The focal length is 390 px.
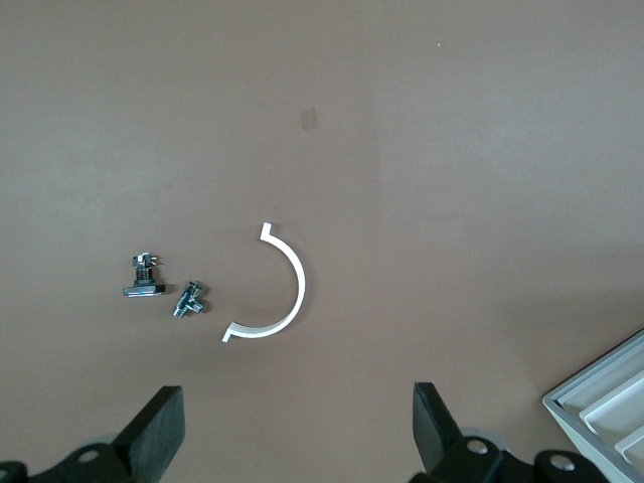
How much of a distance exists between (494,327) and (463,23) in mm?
452

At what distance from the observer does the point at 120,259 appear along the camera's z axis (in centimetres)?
60.6

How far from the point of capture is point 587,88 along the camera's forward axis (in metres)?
0.559

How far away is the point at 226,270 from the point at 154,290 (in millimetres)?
112

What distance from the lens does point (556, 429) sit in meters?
0.615

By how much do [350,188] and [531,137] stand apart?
0.276m

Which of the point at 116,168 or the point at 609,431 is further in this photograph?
the point at 116,168

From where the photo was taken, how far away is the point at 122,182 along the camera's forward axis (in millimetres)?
593

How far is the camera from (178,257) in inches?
23.74

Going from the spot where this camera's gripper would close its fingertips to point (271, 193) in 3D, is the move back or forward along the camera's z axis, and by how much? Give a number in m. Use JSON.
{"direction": "forward", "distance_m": 0.424}

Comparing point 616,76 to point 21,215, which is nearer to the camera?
point 616,76

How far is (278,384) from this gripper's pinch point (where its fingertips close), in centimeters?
48.9

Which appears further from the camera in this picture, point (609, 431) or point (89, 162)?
point (89, 162)

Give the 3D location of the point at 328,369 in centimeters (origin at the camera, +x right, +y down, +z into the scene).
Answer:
(0.5, 19.6, 61.7)

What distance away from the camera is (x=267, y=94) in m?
0.572

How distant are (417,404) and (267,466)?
1.944ft

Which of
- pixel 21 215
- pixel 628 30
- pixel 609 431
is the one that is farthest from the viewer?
pixel 21 215

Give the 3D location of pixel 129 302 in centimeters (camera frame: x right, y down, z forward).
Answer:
(-31.0, 8.9, 61.3)

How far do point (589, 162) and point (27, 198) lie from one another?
85.3 centimetres

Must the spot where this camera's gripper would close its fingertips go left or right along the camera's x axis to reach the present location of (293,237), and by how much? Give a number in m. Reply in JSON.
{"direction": "left", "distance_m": 0.038}

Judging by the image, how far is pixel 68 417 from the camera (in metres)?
0.637

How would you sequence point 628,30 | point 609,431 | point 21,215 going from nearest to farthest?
point 609,431 → point 628,30 → point 21,215

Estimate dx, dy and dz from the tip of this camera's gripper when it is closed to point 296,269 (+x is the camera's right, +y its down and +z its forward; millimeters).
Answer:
(-33, -27, 424)

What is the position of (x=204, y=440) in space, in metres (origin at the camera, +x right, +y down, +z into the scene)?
(-0.197, 0.319, 0.635)

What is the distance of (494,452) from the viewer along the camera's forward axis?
0.332 ft

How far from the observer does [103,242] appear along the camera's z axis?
1.981 ft

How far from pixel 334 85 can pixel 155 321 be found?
1.497 feet
